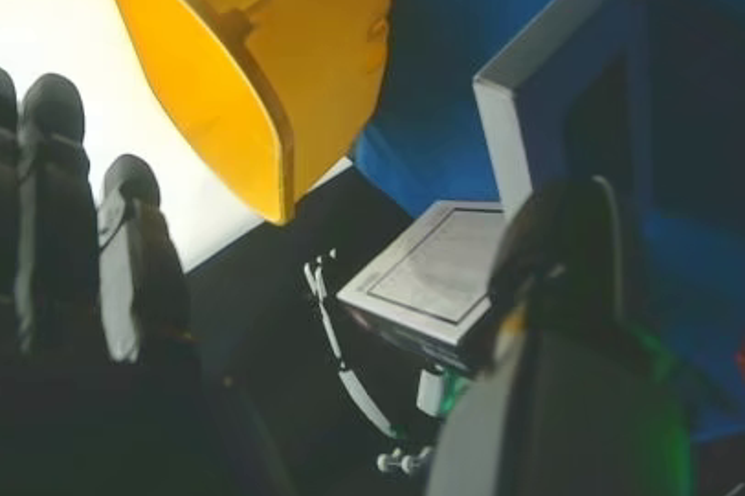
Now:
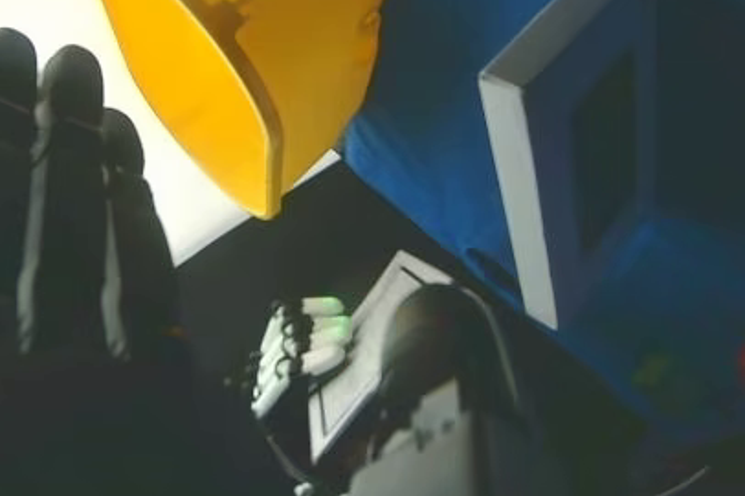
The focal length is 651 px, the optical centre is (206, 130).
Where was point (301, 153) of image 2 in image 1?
[313, 158]
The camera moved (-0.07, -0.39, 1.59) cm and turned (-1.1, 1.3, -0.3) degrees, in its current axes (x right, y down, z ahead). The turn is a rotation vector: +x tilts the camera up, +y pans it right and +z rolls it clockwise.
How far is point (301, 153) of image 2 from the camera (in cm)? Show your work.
Match in image 1: (313, 158)
Lens distortion: small
With the camera's turn undone = (313, 158) rotated by (1.1, -1.3, 0.3) degrees = (298, 146)
Shift in y = 146 - 153 = -7 px, too small to triangulate
Estimated depth: about 33.1 cm
